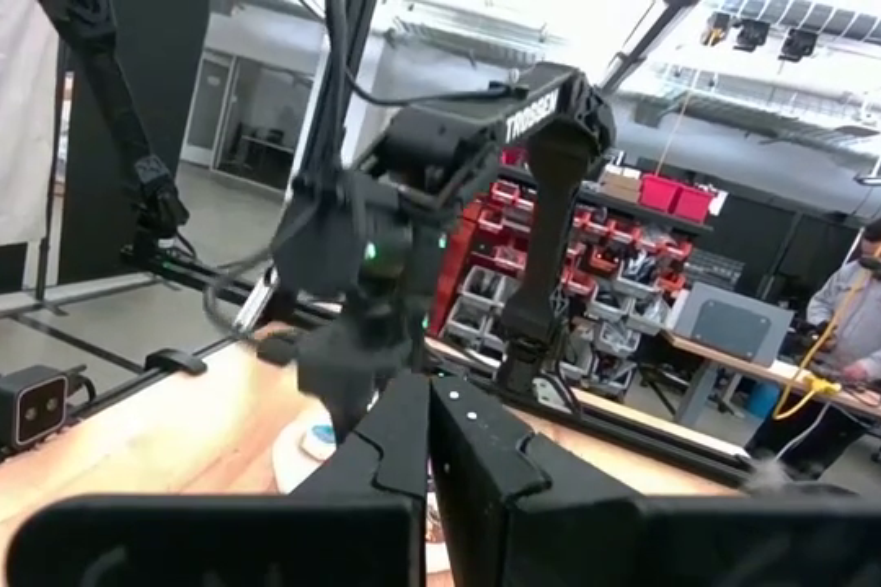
Input: Tell me the end-effector-frame translation to the white plate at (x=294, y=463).
Output: 78 mm to the left, 229 mm down, 263 mm forward.
